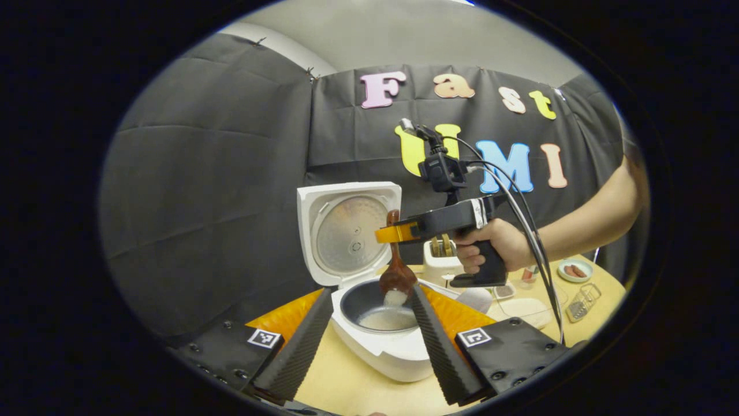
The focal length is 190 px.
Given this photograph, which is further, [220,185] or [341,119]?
[341,119]

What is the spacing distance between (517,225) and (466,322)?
3.257ft

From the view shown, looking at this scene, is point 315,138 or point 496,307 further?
point 315,138

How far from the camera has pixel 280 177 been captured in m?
0.805

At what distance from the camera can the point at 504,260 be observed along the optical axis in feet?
0.546

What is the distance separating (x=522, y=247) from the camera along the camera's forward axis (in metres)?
0.153

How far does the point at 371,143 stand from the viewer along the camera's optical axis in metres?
0.904

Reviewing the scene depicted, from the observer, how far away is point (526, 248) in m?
0.151

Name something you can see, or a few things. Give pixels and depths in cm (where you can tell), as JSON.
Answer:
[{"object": "white toaster", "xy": [441, 260], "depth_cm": 51.7}, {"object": "wooden spoon", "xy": [396, 272]}, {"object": "counter", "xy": [346, 381]}, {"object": "rice cooker", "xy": [381, 346]}, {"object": "small dish", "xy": [575, 269]}]

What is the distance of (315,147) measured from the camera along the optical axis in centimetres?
94.6

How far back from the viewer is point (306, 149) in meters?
0.954

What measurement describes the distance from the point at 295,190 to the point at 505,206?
1097 millimetres

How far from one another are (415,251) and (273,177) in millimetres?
815

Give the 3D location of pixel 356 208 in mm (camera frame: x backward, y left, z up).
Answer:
(-378, 30, 6)

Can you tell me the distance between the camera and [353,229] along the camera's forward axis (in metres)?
0.391

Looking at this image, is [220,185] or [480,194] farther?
[480,194]

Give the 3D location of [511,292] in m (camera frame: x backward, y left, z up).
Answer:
(-0.456, -0.507, -0.335)

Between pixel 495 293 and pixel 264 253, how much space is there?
3.098ft
